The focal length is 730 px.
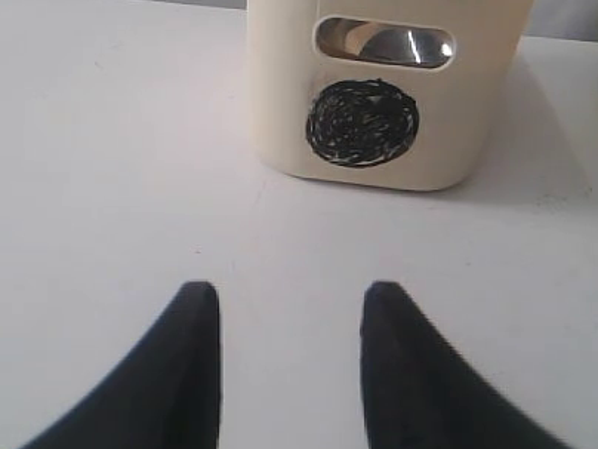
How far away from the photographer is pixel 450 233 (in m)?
0.447

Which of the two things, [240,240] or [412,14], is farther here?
[240,240]

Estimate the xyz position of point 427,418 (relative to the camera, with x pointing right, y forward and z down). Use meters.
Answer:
(0.014, 0.081, 0.020)

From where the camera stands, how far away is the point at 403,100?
422 mm

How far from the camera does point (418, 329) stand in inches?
3.98

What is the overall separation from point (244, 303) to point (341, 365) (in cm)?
6.0

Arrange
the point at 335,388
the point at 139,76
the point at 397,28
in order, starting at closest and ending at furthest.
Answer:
1. the point at 335,388
2. the point at 397,28
3. the point at 139,76

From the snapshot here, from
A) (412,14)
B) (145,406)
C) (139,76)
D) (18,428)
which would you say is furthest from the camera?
(139,76)

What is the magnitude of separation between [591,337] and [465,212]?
10.9 centimetres

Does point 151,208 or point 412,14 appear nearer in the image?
point 412,14

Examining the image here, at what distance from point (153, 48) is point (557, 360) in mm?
407

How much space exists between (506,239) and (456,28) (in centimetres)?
13.5

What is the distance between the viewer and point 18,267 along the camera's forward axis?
0.387 m

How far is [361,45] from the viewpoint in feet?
1.370

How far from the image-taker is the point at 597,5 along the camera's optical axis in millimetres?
737

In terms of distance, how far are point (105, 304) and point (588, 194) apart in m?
0.322

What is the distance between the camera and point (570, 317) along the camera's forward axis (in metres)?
0.400

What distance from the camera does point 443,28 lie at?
38.9 cm

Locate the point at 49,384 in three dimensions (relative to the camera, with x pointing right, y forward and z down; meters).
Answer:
(-0.110, 0.333, 0.070)

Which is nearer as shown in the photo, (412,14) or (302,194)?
(412,14)

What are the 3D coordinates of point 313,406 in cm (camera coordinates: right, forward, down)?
(0.6, 33.7, 8.0)

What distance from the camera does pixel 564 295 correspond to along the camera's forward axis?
41.4 cm

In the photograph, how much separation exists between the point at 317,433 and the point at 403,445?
243mm
